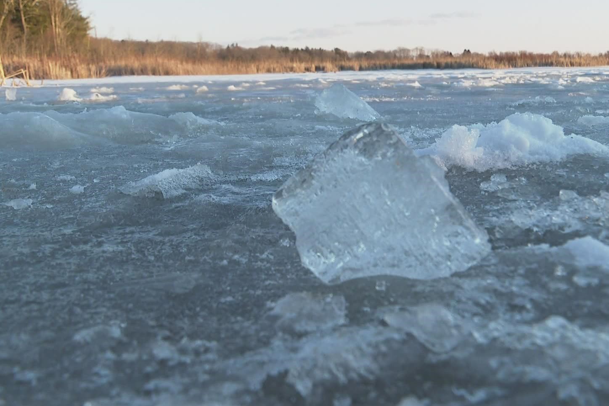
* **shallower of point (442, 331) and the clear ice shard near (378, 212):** Point (442, 331).
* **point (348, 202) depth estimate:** 373 millimetres.
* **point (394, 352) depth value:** 297 millimetres.
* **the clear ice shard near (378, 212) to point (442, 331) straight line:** 86 millimetres.
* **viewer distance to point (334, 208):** 374 millimetres.
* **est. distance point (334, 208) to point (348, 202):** 9 millimetres.
